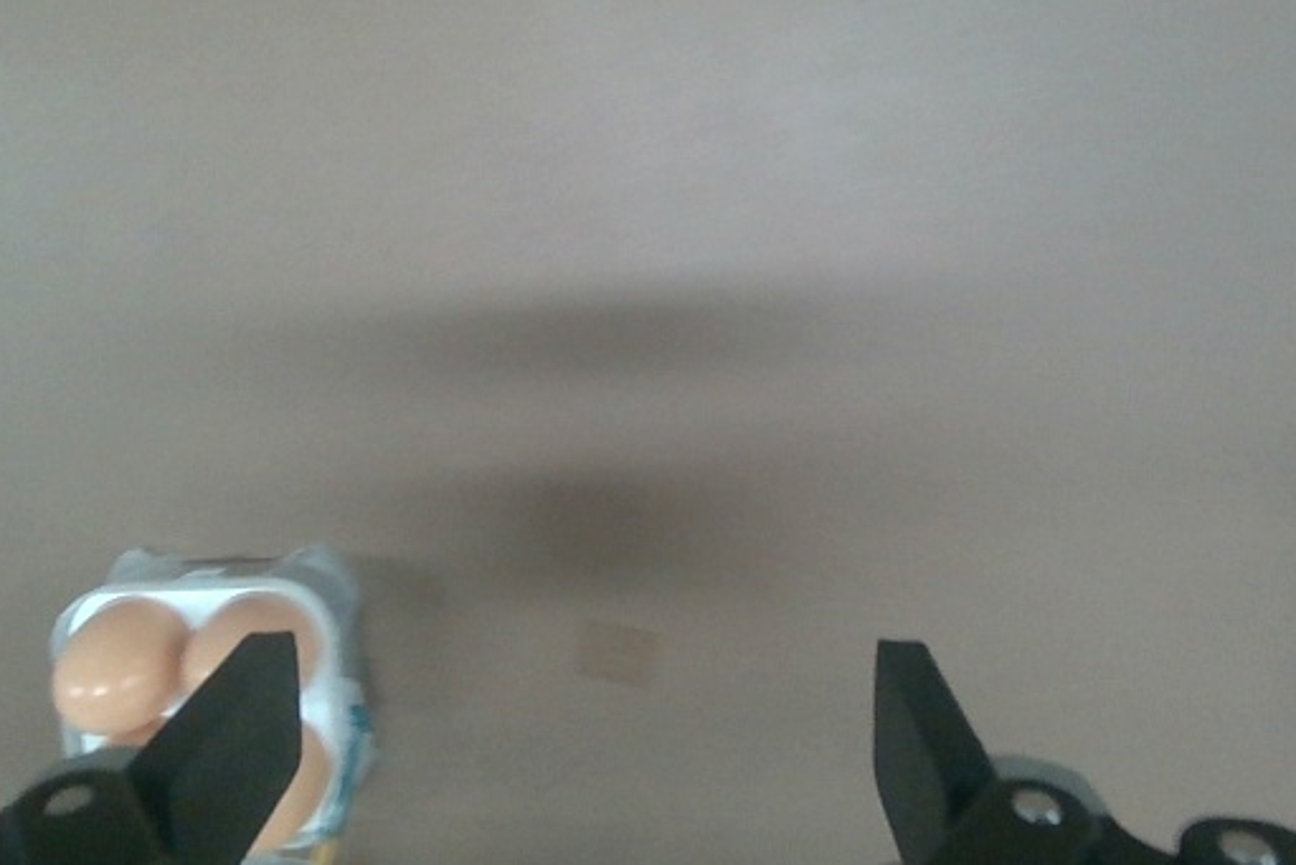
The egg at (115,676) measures 4.0 cm across.
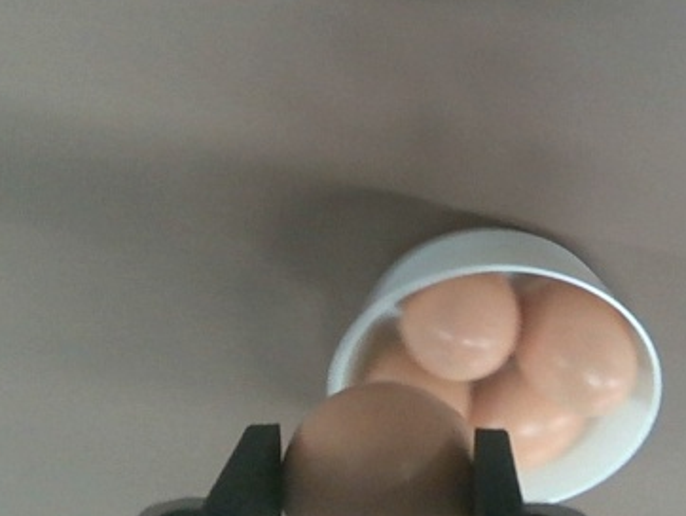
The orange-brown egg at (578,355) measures 4.3 cm across.
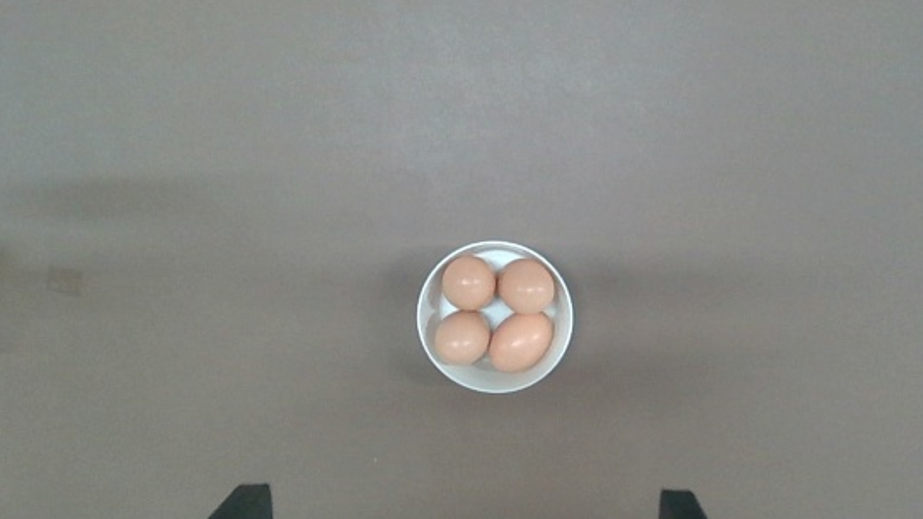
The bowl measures 12.0 cm across.
